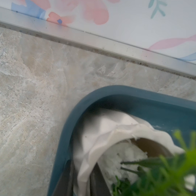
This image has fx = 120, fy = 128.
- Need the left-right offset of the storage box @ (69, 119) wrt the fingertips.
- 9 mm to the left
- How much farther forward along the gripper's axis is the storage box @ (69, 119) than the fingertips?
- around 18 mm
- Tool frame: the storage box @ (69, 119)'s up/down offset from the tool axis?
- 26 mm up
